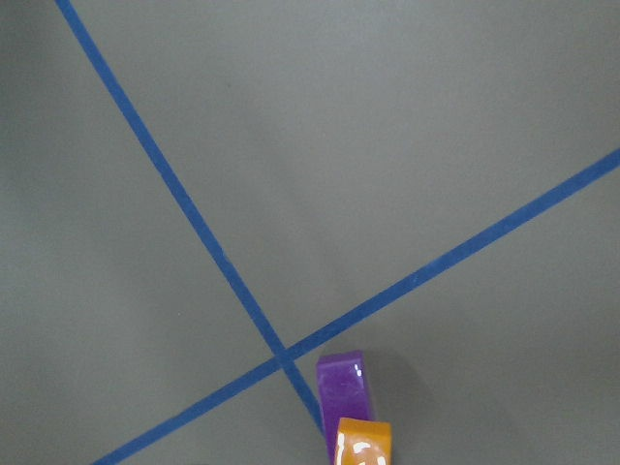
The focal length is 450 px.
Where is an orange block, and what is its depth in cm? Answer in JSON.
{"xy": [364, 441], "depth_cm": 24.8}
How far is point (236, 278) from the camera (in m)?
0.324
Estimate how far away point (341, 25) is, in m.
0.305
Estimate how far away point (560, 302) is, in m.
0.289
